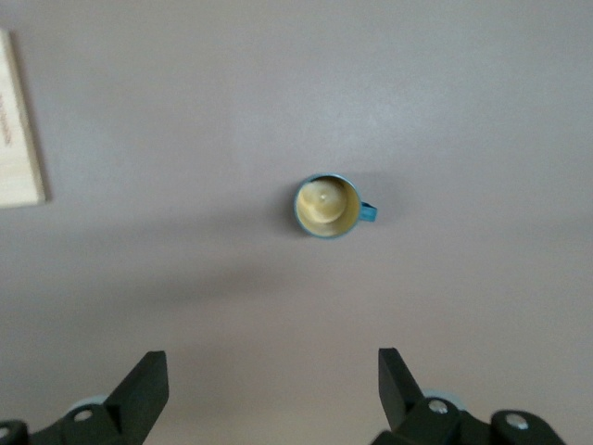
Q: How much reach is still needed along the approach axis to get level with the cup near (326, 206)?
A: approx. 15.2 inches
Q: Calculate the end-effector-frame translation, excluding approach, that aligns the gripper with the cup near (326, 206).
A: right by 2.2 inches, up by 1.7 inches
